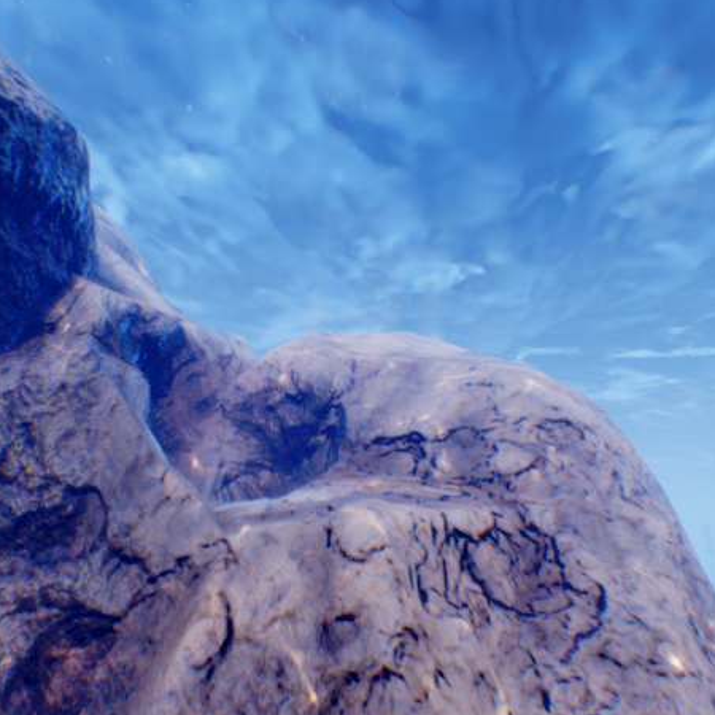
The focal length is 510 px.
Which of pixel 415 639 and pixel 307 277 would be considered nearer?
pixel 415 639

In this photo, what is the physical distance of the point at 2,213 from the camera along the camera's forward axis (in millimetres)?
3724

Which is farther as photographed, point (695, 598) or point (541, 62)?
point (541, 62)

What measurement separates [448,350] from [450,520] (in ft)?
12.4

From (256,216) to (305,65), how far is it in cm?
607

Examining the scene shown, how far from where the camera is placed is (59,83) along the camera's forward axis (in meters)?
11.3

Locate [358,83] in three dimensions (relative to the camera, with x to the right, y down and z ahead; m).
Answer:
(-0.03, -5.79, 10.62)

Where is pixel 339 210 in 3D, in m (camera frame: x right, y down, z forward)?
(-0.60, -4.38, 14.99)

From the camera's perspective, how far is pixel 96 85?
1129 cm

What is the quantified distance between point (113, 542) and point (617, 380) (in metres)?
26.4

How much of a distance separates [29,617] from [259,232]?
48.3ft

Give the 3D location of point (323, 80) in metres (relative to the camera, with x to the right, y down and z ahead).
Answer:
(-0.76, -5.89, 10.62)

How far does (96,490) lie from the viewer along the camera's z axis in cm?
366

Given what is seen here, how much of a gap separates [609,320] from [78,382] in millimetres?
19683

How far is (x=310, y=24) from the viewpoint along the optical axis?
31.0 feet

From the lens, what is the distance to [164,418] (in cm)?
542

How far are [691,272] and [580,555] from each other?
606 inches

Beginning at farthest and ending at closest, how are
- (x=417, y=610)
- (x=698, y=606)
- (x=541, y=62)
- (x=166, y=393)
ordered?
1. (x=541, y=62)
2. (x=166, y=393)
3. (x=698, y=606)
4. (x=417, y=610)

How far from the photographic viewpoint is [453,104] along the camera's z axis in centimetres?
1092

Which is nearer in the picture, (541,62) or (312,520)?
(312,520)

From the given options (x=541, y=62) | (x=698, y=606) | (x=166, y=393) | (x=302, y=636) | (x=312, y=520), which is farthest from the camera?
(x=541, y=62)

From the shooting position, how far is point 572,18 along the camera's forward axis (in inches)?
353

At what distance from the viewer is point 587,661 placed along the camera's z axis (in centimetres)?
318
